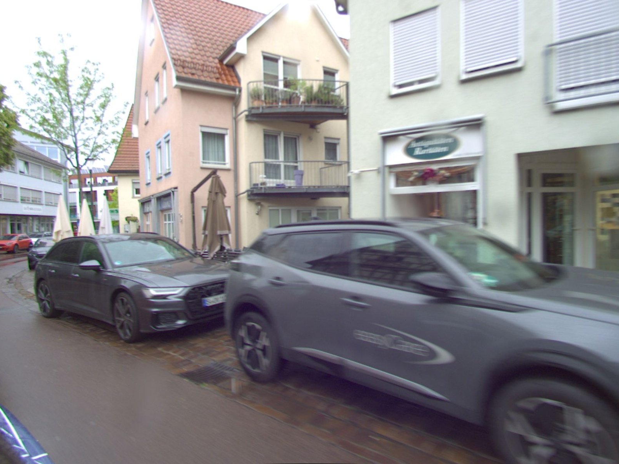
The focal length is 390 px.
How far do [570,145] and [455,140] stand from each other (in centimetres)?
173

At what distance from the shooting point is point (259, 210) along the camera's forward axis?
1387 cm

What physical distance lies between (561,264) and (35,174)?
50.0m

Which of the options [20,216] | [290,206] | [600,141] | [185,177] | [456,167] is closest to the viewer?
[600,141]

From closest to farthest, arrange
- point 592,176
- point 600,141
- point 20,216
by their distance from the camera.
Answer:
point 600,141
point 592,176
point 20,216

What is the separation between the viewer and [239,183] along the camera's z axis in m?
14.1

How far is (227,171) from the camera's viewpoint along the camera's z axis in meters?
14.1

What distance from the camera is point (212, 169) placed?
13772mm

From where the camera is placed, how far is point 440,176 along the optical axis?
276 inches

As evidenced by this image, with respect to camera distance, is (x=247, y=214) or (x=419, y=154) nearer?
(x=419, y=154)

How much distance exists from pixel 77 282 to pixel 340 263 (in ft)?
16.3

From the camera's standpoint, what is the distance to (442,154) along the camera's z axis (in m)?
6.96

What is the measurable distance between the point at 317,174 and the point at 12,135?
53.7ft

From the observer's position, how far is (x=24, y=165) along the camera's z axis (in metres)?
39.8

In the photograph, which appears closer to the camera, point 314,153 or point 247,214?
point 247,214

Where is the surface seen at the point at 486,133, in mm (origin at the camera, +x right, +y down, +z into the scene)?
(3016, -1636, 6524)

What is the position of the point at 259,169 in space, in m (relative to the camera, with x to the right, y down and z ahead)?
(-1.82, -2.21, 14.04)

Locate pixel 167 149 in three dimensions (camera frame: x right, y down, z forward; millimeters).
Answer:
(-5668, -3203, 15492)

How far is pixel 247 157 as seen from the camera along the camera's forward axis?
13831 mm

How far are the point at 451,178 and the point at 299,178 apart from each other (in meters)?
7.26

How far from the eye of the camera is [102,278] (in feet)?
18.8

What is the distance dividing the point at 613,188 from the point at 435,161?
343 cm

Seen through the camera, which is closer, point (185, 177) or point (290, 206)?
point (185, 177)
